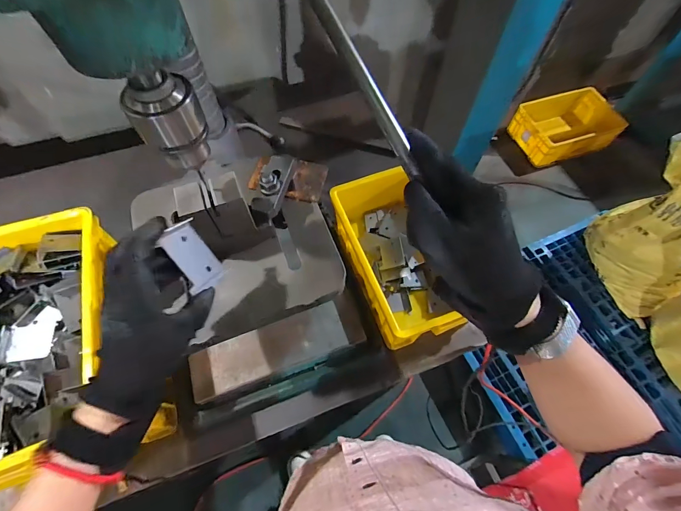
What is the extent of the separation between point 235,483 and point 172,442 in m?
0.731

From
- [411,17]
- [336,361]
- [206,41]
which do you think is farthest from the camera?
[411,17]

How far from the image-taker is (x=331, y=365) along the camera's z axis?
64.0cm

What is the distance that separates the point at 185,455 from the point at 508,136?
78.16 inches

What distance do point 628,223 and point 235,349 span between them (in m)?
1.324

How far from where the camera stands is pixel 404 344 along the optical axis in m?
0.671

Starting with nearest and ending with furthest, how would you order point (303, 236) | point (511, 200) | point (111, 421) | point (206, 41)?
point (111, 421) → point (303, 236) → point (206, 41) → point (511, 200)

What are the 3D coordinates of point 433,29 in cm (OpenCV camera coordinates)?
(31.5, -76.2, 111.9)

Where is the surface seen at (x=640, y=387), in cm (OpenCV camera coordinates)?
(105.3, 46.0, 118.8)

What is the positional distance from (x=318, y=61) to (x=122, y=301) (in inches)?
45.08

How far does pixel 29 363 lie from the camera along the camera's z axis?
1.606ft

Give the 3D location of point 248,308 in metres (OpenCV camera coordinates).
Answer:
(-0.110, 0.063, 0.415)

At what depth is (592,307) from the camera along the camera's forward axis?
136.6 centimetres

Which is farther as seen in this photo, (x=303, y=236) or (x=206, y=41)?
(x=206, y=41)

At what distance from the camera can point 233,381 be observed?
0.587 metres

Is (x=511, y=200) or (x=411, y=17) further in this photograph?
(x=511, y=200)

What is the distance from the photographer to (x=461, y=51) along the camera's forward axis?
1.090m

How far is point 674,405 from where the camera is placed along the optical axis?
1161 millimetres

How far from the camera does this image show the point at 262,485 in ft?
3.882

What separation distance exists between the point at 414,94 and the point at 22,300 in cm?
132.7

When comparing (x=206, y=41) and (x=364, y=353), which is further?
(x=206, y=41)

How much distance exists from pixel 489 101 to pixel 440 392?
100.1cm

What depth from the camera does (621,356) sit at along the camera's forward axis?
1249mm
